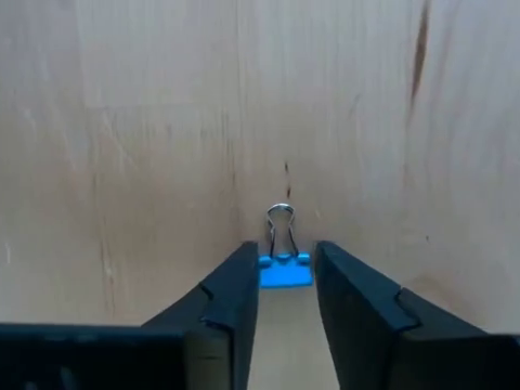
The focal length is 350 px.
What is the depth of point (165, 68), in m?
0.09
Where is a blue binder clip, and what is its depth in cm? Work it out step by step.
Position in the image: (284, 269)
Edges: (282, 203), (286, 287)
Size in pixels = sqrt((286 - 282)**2 + (287 - 203)**2) = 84 px
Real size ~ 2.4 cm
Depth = focal length * real size / size in pixels = 350 * 2.4 / 84 = 10.0 cm
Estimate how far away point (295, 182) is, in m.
0.10
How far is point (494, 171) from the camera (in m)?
0.09
